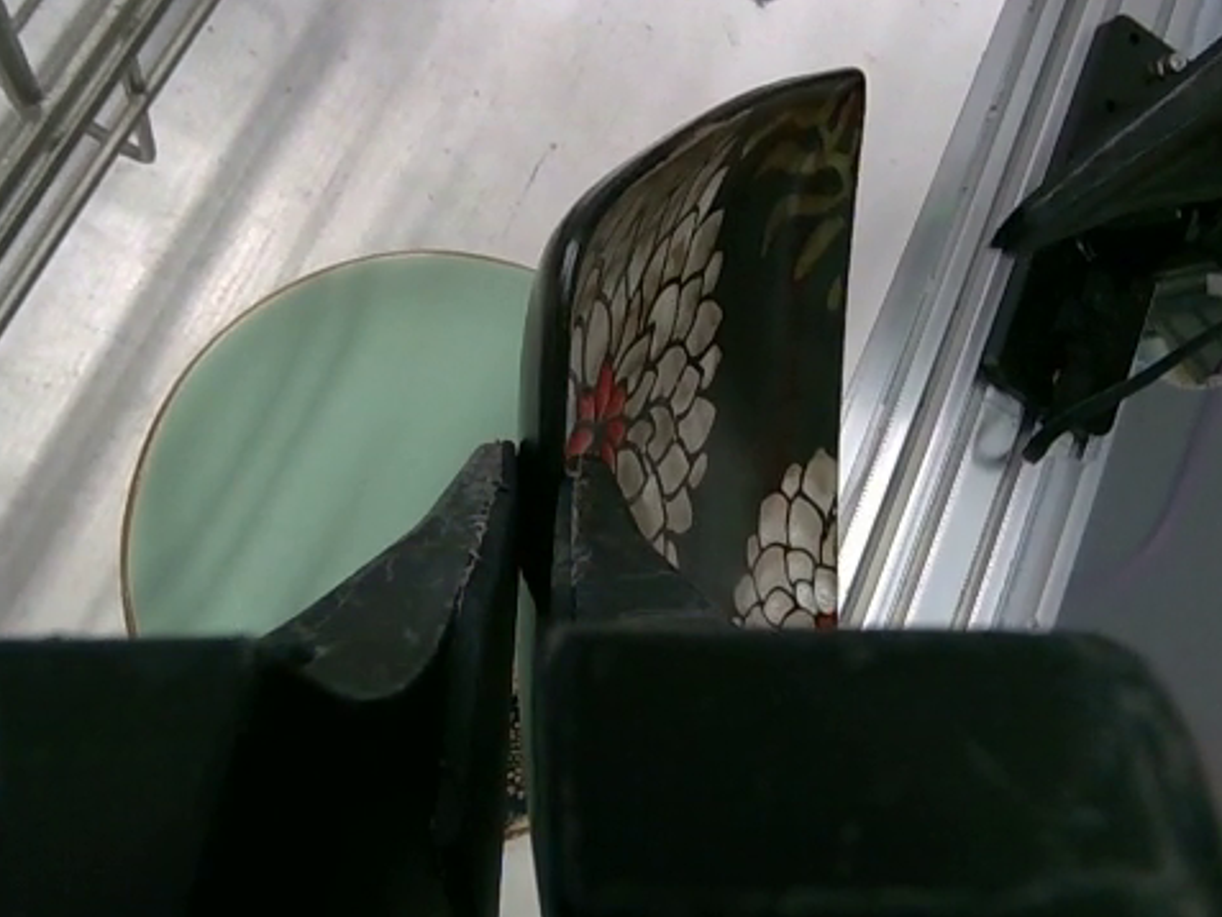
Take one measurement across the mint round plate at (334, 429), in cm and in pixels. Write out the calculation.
Real size: about 16.8 cm
Edge pixels: (121, 580), (524, 267)
Size in the image = sqrt((524 - 121)^2 + (580 - 267)^2) = 510 px
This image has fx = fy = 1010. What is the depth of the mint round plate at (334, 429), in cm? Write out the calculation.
Distance from the camera = focal length * real size / size in the image = 1010 * 16.8 / 510 = 33.3 cm
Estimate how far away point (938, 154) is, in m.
0.444
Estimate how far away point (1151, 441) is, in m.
0.469
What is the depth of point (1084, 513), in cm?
45.0
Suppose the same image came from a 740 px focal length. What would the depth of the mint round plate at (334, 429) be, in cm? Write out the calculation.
Distance from the camera = focal length * real size / size in the image = 740 * 16.8 / 510 = 24.4 cm
